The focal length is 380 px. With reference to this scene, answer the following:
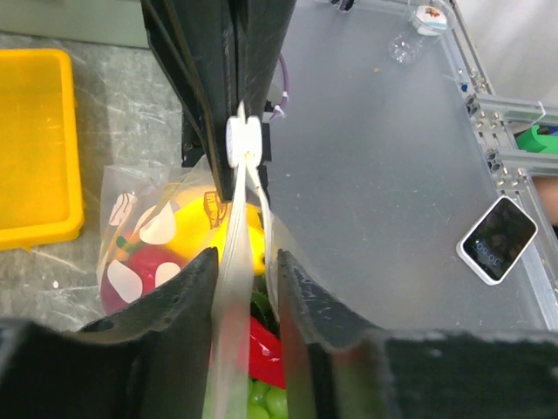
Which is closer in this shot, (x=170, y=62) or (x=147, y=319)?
(x=147, y=319)

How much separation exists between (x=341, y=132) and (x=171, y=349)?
55.7 cm

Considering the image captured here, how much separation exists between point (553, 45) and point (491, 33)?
0.873 feet

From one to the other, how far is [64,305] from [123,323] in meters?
0.381

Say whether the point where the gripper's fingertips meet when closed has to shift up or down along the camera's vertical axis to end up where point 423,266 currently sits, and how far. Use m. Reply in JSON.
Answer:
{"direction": "down", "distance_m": 0.061}

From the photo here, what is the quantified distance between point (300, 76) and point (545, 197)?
58.0cm

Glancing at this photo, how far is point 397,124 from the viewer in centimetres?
63.5

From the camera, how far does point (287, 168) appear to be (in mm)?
537

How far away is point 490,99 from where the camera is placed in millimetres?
703

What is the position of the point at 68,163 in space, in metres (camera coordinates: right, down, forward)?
(-0.227, -0.049, 0.394)

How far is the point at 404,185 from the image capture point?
0.581 meters

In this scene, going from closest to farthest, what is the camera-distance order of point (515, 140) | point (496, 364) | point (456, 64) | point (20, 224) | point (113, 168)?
point (496, 364)
point (20, 224)
point (113, 168)
point (515, 140)
point (456, 64)

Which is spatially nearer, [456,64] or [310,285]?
[310,285]

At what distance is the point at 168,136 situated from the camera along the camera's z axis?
513 mm

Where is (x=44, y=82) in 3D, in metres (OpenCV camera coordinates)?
(-0.306, -0.165, 0.473)

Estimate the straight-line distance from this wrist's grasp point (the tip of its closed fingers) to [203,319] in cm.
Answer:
4.7

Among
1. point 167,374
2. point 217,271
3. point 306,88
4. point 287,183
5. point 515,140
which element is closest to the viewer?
point 167,374

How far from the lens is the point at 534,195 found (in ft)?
2.127

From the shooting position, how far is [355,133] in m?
0.601

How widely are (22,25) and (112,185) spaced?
27.6cm

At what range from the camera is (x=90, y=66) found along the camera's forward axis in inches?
20.79

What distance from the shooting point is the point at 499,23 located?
46.80 inches

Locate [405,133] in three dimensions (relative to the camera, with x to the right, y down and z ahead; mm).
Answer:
(210, -127, 633)

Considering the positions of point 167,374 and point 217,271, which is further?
point 217,271

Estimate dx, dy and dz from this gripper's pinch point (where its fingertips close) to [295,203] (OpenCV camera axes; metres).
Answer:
(0.034, -0.026, 0.367)

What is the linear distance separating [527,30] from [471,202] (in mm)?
977

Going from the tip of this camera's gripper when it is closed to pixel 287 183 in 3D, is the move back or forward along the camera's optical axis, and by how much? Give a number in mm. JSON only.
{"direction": "forward", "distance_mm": 376}
